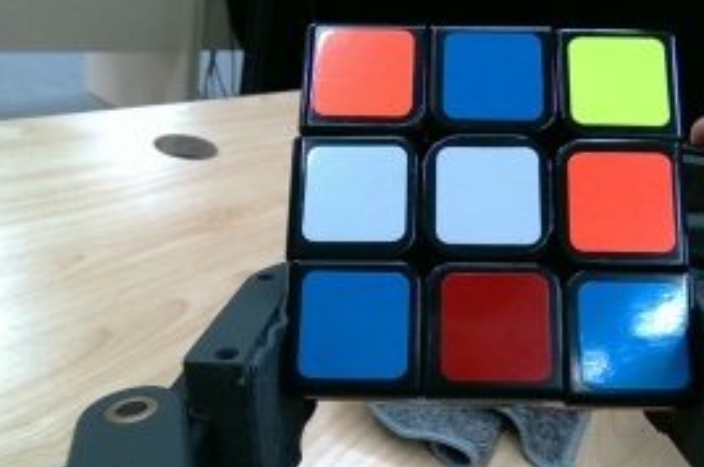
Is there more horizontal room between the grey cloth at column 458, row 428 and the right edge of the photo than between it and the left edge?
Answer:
No.
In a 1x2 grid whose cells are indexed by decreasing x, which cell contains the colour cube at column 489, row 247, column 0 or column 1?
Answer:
Column 0.
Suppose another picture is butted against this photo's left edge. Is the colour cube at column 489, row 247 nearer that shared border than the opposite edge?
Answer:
No.
